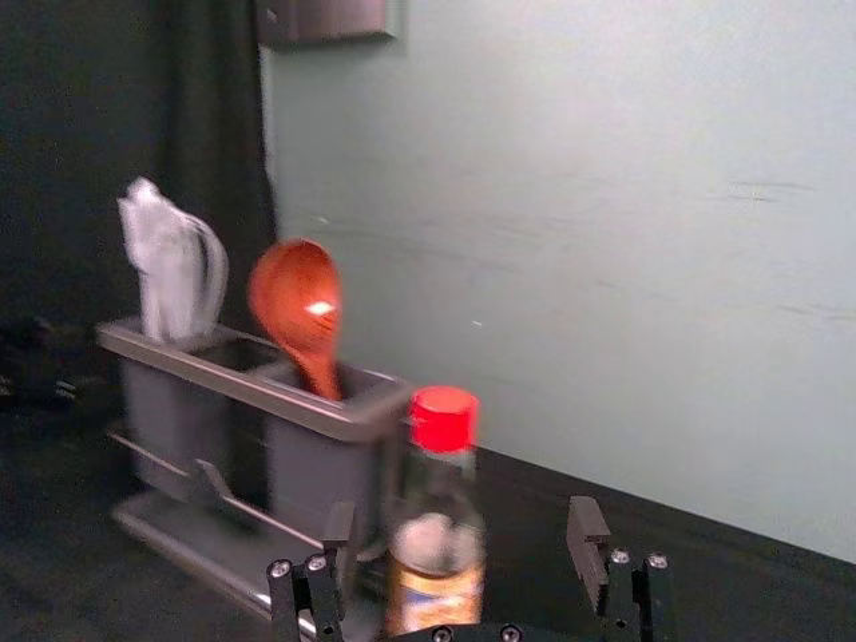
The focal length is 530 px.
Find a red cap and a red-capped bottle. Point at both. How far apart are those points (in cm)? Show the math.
Red cap: pixel (444, 411), depth: about 24.5 cm
Red-capped bottle: pixel (438, 534), depth: about 25.9 cm
Offset in the image plane: about 6.3 cm
Depth offset = 25.9 - 24.5 = 1.4 cm
Straight-line distance = sqrt(offset in the image plane^2 + depth offset^2) = sqrt(6.3^2 + 1.4^2) = 6.5 cm
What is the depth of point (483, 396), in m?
0.882
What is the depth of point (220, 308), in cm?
102.0
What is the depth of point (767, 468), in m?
0.690
